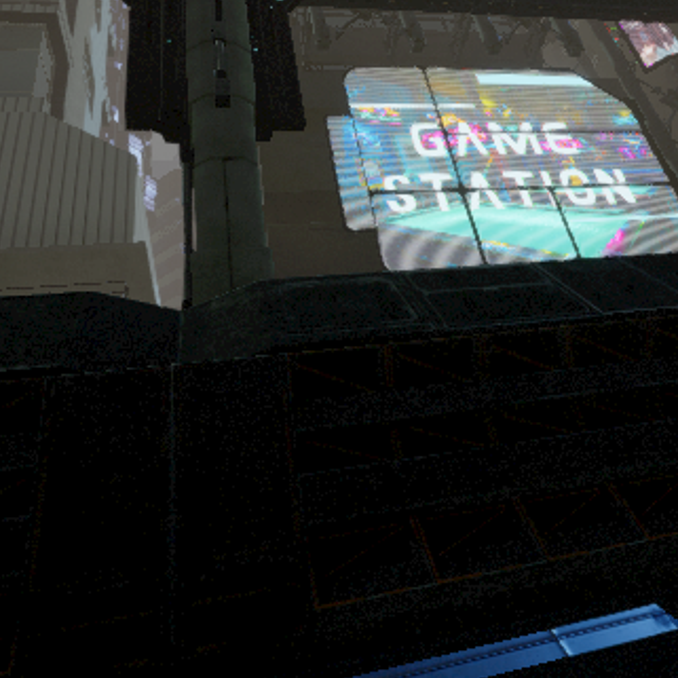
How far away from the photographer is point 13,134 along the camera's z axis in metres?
22.2

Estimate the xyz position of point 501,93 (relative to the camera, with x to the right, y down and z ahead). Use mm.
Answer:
(4900, -7400, 19039)

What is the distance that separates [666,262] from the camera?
14.9ft

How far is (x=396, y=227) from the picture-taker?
16.2 m

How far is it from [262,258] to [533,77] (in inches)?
650

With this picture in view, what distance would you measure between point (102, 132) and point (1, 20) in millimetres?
27893

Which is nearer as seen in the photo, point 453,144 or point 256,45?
point 256,45

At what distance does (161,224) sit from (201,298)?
222 feet

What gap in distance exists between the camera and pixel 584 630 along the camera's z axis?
245cm

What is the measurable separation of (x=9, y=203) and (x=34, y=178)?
1.13 m

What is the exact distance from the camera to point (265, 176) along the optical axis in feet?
55.2

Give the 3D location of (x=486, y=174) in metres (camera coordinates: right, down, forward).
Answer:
(3.99, -4.47, 17.41)

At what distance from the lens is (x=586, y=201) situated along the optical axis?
17.4 meters

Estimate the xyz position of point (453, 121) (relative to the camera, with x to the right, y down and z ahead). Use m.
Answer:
(3.24, -6.21, 18.22)

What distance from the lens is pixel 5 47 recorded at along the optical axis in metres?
24.7

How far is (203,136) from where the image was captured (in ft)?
23.5

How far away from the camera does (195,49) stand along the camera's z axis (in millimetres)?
7749

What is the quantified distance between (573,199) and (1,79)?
20.2m

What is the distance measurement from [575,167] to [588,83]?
13.2 ft
